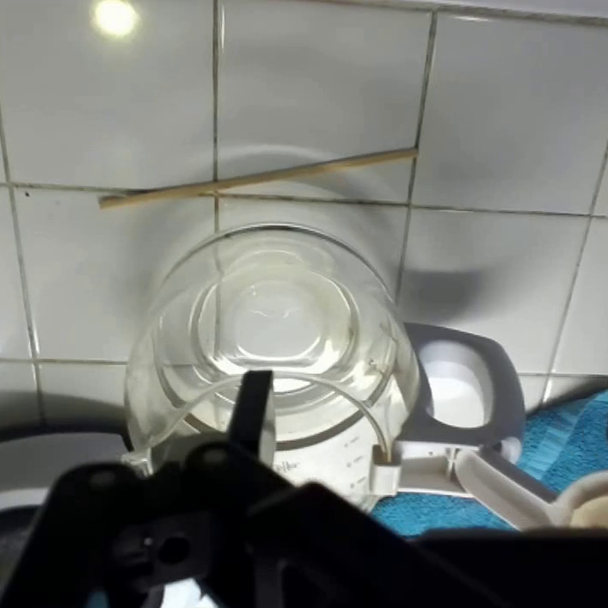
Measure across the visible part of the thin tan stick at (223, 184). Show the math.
Real size ≈ 18.2 cm
Opposite edges: (99, 204), (416, 153)
Size in the image = √((416 − 99)² + (204 − 153)²) = 321 px
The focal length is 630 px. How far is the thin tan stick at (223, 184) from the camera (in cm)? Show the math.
Depth = focal length × real size ÷ size in the image = 630 × 18.2 ÷ 321 = 35.7 cm
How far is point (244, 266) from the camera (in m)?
0.370
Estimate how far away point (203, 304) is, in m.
0.373
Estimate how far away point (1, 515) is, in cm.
37.9
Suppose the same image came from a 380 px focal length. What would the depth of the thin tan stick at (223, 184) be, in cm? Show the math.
Depth = focal length × real size ÷ size in the image = 380 × 18.2 ÷ 321 = 21.5 cm
